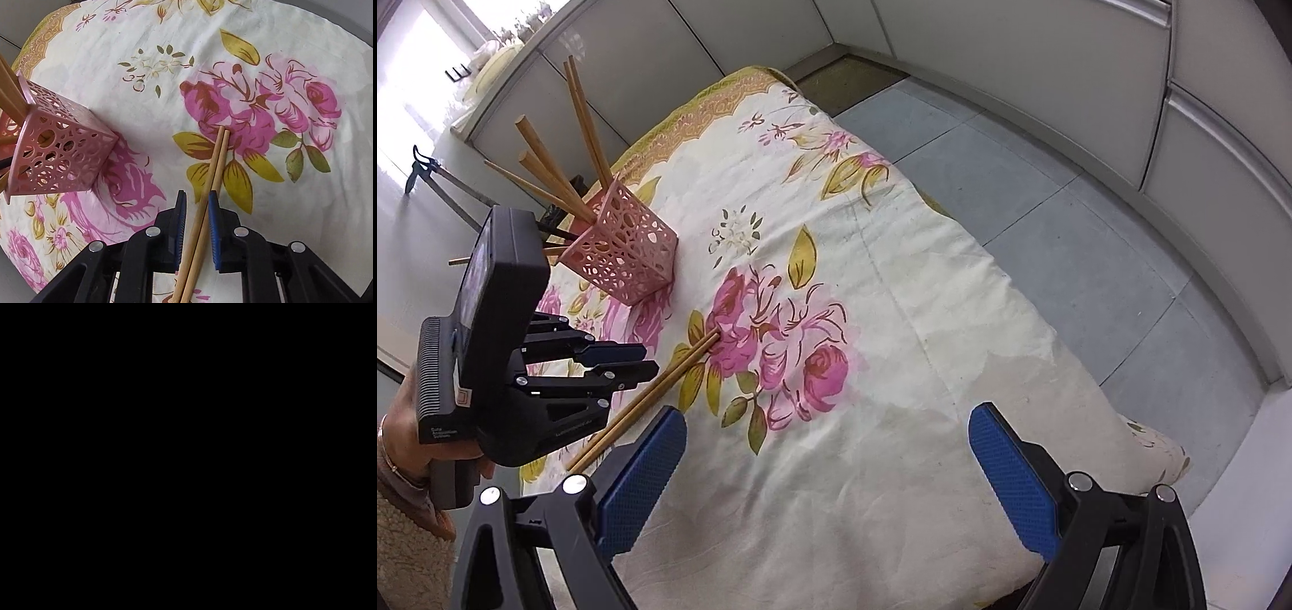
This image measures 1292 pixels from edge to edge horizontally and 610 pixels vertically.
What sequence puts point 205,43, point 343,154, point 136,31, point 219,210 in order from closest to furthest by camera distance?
point 219,210 → point 343,154 → point 205,43 → point 136,31

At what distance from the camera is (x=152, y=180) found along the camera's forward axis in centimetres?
16.0

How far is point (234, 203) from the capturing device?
0.14 metres

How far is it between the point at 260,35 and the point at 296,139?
0.358 ft

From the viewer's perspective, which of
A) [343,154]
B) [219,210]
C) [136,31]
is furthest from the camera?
[136,31]

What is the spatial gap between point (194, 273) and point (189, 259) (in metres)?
0.01

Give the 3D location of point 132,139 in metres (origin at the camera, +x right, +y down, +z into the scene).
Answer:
(-0.051, -0.011, 0.170)

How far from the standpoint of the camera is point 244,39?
15.2cm

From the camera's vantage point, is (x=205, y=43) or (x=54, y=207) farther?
(x=54, y=207)

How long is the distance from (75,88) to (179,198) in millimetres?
202

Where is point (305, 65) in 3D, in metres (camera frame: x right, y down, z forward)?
(0.112, -0.082, 0.134)

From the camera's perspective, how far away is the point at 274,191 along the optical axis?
13.4 cm

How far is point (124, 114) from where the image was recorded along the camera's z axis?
175mm

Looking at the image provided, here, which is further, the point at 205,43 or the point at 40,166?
the point at 205,43

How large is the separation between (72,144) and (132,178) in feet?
0.21

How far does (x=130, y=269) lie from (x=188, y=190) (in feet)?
0.33

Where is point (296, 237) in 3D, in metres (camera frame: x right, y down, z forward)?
(0.092, 0.073, 0.123)

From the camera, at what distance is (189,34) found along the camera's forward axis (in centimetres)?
16.7

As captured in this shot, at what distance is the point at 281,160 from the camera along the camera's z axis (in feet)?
0.44

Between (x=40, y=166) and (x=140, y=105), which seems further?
(x=140, y=105)

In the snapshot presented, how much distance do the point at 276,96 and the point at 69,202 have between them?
245 mm

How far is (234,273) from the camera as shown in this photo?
0.13 m

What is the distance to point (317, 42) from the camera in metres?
0.13
